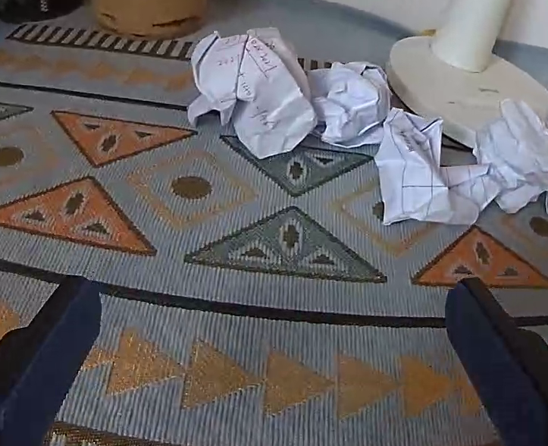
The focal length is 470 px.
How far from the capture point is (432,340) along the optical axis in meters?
0.183

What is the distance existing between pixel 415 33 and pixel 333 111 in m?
0.215

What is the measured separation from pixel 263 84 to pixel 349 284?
0.102 m

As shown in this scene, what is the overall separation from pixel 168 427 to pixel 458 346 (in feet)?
0.314

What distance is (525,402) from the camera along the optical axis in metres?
0.074

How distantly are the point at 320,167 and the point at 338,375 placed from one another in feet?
0.388

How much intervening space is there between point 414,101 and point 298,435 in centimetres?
22.4

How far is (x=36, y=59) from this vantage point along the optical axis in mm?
276

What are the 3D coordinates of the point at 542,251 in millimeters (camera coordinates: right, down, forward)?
(149, 21, 230)

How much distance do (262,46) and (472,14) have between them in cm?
19.1

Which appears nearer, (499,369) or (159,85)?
(499,369)

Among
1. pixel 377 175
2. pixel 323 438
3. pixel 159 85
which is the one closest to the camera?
pixel 323 438

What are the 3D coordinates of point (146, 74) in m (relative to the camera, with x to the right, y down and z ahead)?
(-0.083, -0.094, 0.282)

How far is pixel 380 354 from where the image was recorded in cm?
17.7

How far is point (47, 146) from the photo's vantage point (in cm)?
22.2

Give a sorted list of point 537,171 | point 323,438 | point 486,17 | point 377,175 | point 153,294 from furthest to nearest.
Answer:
1. point 486,17
2. point 377,175
3. point 537,171
4. point 153,294
5. point 323,438

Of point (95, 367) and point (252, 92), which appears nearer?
point (95, 367)

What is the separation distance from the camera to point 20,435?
0.069 meters

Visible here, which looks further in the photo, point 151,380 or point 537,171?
point 537,171

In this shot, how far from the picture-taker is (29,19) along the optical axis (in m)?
0.310

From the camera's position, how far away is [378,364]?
173 mm

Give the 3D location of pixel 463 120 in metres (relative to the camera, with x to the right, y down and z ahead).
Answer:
(0.123, -0.063, 0.278)

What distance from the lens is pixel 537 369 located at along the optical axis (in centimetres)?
7.6
